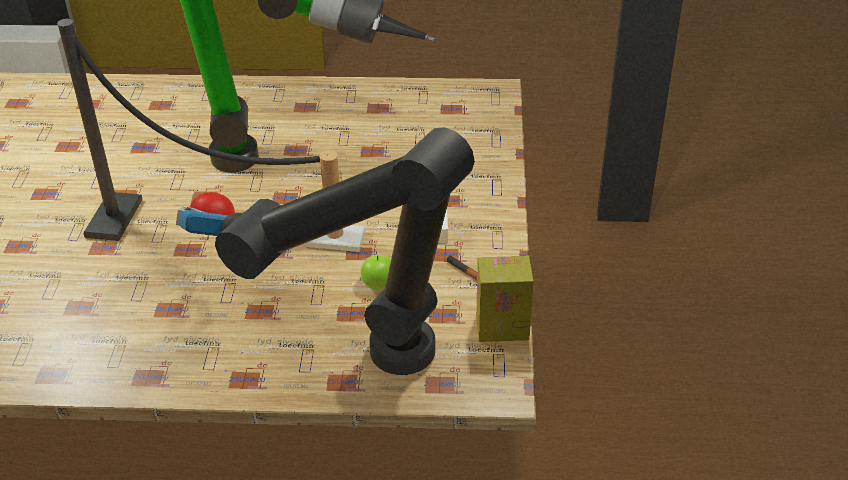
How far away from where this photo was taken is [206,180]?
6.884 ft

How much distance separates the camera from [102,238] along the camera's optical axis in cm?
196.5

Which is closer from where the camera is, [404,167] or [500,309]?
[404,167]

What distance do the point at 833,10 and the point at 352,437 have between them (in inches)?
109.84

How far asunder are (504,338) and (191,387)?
49.5cm

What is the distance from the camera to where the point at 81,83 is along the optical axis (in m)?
1.813

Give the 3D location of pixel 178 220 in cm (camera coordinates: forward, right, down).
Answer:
(169.4, -37.6, -3.0)

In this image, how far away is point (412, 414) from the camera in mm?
1653

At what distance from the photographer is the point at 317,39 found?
398.8cm

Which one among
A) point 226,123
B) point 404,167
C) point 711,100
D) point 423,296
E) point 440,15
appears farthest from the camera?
point 440,15

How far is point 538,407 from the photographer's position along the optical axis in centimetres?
282.8

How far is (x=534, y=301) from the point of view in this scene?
10.255 ft

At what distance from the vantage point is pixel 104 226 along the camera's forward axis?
1974 millimetres

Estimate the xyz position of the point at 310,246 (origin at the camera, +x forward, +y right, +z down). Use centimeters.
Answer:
(194.2, -20.0, 1.1)

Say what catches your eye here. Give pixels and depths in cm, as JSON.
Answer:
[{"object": "box", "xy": [504, 298], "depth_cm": 170.4}]

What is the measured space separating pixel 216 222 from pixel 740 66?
289.9 cm

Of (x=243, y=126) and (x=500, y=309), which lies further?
(x=243, y=126)

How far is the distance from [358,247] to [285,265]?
13.0 centimetres
